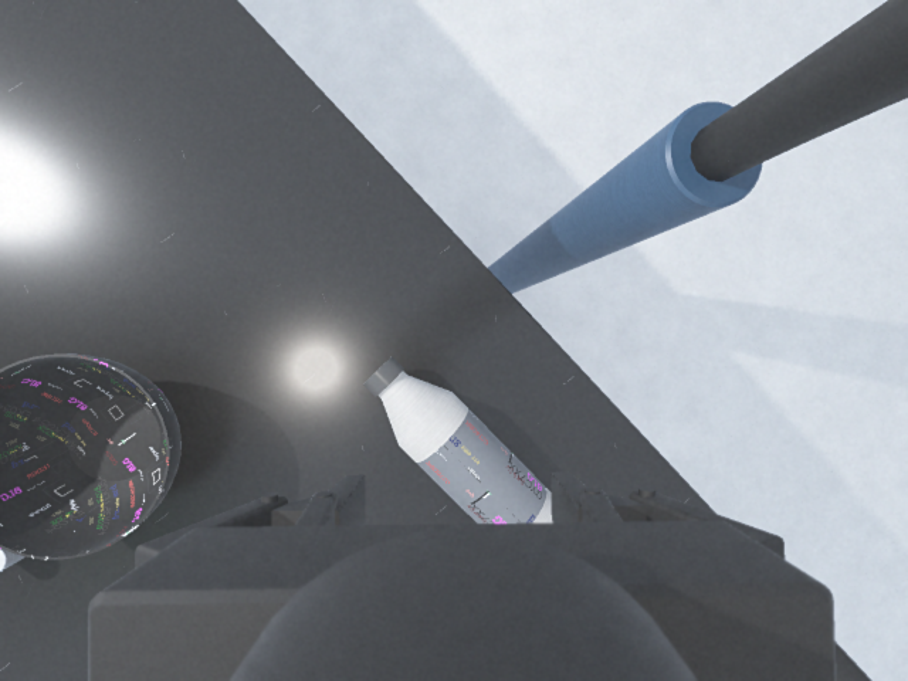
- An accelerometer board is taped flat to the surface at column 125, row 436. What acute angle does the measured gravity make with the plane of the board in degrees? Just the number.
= 90
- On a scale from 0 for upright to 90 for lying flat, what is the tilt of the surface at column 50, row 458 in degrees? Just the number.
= 49
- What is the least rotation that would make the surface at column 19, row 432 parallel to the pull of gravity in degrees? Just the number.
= 35
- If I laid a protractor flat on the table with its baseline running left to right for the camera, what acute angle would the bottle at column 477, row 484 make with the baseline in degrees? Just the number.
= 46
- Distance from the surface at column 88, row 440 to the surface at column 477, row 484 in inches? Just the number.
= 11.3
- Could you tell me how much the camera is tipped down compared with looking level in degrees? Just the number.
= 83
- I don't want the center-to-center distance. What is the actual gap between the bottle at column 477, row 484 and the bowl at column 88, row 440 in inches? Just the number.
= 5.0
